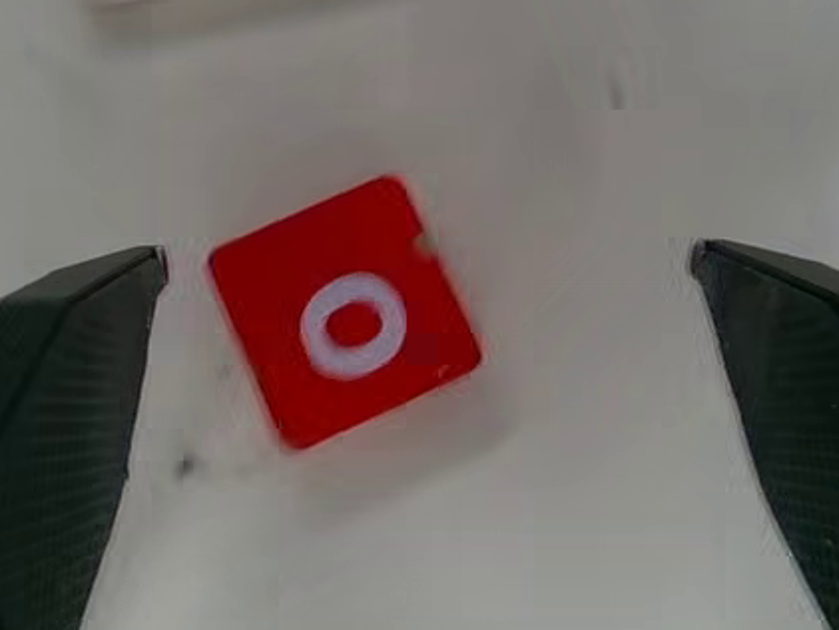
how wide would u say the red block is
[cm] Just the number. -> 3.2
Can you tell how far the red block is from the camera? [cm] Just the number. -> 12.1
